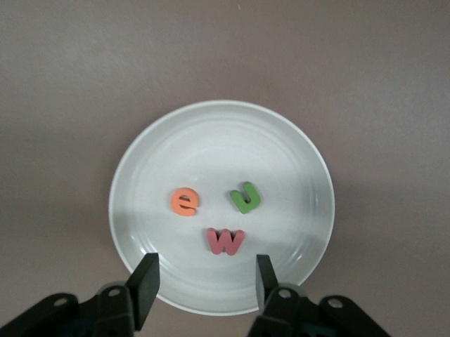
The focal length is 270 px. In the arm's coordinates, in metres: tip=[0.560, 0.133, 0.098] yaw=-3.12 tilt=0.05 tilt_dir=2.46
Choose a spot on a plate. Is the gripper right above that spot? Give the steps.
Plate: pixel (209, 147)
Where the gripper would land: (210, 217)
Offset right in the picture ≈ 0.000 m
Offset up in the picture ≈ 0.067 m
Picture right, in the arm's axes = (cos(yaw), sin(yaw)) = (cos(-3.12), sin(-3.12)) = (-1.000, -0.022)
Picture up, in the arm's axes = (-sin(yaw), cos(yaw)) = (0.022, -1.000)
Move = offset right × picture right + offset up × picture up = 0.000 × (-1.000, -0.022) + 0.067 × (0.022, -1.000) = (0.001, -0.067) m
Goal = tip + move = (0.560, 0.133) + (0.001, -0.067) = (0.561, 0.066) m
Length of the move = √(0.001² + (-0.067)²) = 0.067 m
Lined up (within 0.02 m)? 0.067 ≥ 0.02, so no
